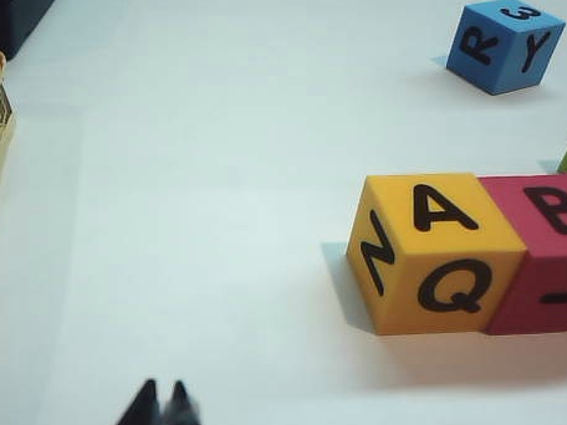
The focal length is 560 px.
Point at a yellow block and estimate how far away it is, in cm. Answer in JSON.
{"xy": [438, 252], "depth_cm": 21.9}
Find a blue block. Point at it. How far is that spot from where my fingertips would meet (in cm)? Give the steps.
Where the fingertips would meet: at (163, 403), depth ≈ 9.5 cm
Blue block: at (505, 44), depth ≈ 40.0 cm
Ahead = object depth - fingertip depth = 40.0 - 9.5 = 30.5 cm
Right of the fingertips ≈ 21.1 cm
Down from the fingertips ≈ -13.2 cm
Distance = sqrt(ahead^2 + right^2 + down^2) = sqrt(30.5^2 + 21.1^2 + (-13.2)^2) = 39.4 cm
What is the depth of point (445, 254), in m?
0.22
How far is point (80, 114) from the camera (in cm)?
37.8
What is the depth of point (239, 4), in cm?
54.1
